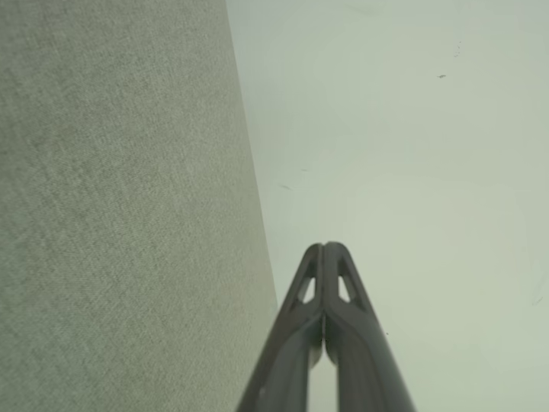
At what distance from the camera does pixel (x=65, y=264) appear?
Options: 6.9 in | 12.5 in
6.9 in
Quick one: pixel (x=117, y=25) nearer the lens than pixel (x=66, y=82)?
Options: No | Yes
No
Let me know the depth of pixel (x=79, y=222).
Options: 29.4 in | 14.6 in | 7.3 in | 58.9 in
7.3 in
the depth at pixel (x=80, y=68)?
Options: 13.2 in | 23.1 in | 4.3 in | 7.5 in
7.5 in
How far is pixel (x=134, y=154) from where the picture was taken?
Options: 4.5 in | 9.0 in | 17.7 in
9.0 in
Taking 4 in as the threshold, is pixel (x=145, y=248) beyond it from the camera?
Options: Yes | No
Yes
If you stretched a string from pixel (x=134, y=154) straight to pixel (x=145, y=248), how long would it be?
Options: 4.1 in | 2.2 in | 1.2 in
2.2 in
